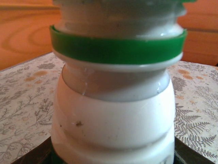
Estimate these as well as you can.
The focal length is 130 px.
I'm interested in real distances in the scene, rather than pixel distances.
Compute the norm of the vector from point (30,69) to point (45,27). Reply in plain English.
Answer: Measured point to point, point (30,69) and point (45,27) are 10.4 inches apart.
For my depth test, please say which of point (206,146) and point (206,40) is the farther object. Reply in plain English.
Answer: When point (206,146) and point (206,40) are compared by camera distance, the farther is point (206,40).
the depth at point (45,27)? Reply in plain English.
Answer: The camera is separated from point (45,27) by 23.9 inches.
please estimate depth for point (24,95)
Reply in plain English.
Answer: The camera sees point (24,95) at a depth of 12.5 inches.
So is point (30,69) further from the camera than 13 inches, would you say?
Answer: yes
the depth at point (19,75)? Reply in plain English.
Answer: Point (19,75) sits 15.9 inches from the camera.
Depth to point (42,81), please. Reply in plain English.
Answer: The camera sees point (42,81) at a depth of 14.9 inches.
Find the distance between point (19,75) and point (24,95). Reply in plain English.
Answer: The straight-line distance between point (19,75) and point (24,95) is 4.8 inches.
